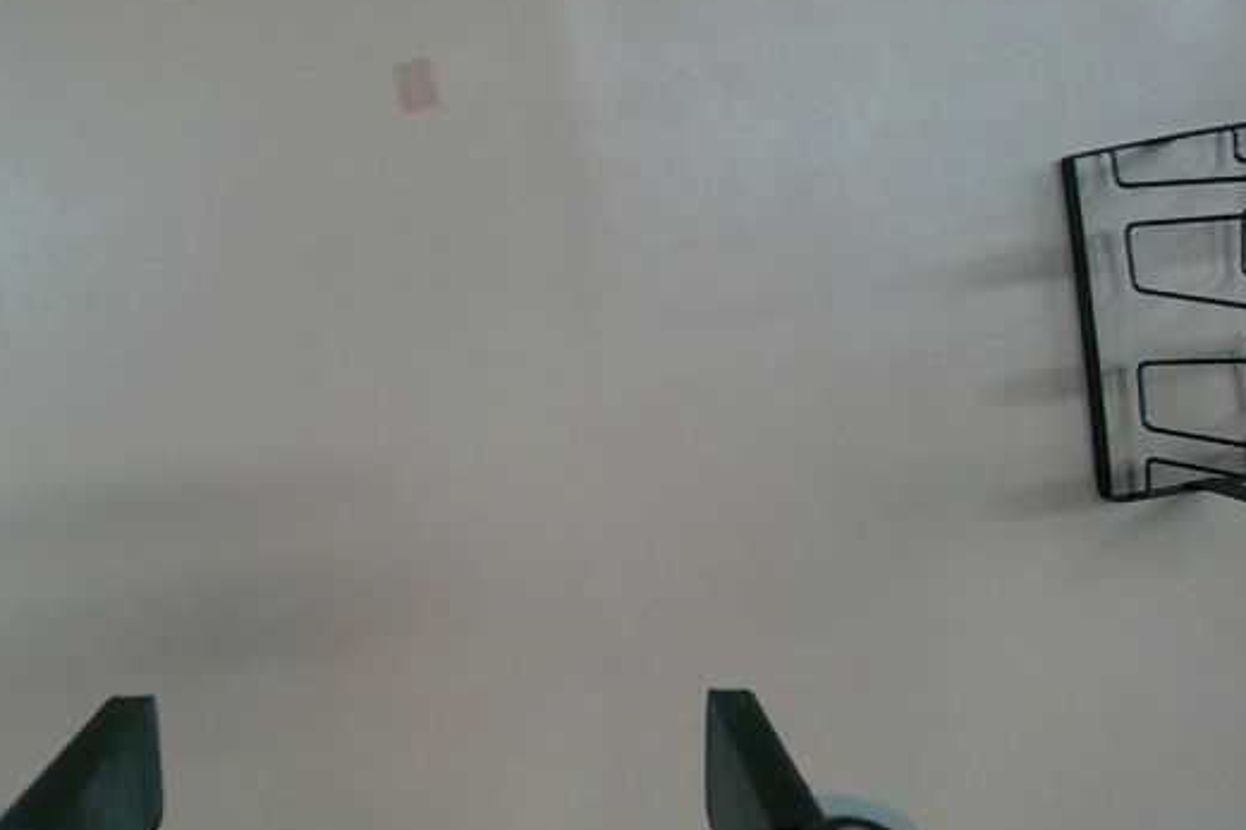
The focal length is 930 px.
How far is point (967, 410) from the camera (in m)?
0.60
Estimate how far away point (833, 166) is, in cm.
58.5
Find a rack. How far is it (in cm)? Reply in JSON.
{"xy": [1161, 206], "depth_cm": 58.6}
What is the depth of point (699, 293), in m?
0.59
